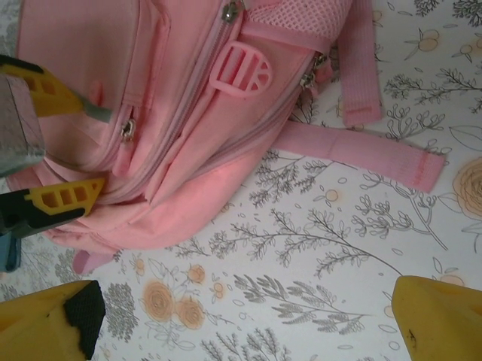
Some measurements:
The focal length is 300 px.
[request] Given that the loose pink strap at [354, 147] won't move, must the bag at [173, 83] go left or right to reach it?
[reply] Right.
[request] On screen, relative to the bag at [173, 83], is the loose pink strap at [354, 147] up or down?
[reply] Down.
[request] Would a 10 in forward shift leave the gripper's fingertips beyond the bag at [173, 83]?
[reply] Yes.
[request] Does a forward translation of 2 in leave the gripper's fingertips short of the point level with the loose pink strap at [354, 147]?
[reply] Yes.
